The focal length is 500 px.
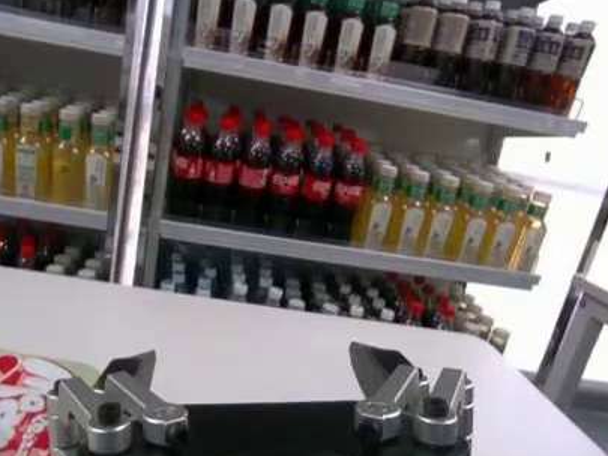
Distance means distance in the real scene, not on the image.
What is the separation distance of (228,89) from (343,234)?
509 mm

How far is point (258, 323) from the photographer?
522 mm

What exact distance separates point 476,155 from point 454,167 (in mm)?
244

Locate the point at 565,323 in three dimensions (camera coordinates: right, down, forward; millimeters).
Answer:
(563, 209, 1144)

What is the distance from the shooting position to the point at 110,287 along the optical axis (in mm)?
520

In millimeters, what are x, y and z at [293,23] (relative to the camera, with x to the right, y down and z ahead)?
(-26, -427, 1064)

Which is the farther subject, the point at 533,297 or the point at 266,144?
the point at 533,297

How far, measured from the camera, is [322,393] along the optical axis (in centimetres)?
42.1

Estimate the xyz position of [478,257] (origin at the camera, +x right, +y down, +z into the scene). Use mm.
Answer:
(394, 69, 1194)

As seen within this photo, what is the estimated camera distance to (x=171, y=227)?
3.382 feet

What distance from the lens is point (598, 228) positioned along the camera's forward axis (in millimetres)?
1103

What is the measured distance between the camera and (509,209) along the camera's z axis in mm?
1182

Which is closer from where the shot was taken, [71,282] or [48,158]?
[71,282]

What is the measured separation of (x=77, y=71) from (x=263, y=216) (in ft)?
2.138

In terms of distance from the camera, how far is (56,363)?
1.179ft

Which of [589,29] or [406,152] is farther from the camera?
[406,152]

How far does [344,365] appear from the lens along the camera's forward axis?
478 mm

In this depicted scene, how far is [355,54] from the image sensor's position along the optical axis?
3.530ft

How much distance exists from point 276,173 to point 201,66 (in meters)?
0.265

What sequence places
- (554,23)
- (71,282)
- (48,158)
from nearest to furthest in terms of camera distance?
(71,282) < (48,158) < (554,23)

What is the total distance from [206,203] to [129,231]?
201 millimetres

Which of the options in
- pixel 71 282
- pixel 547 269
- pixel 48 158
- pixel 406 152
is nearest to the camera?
pixel 71 282

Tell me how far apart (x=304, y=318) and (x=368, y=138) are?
0.963m
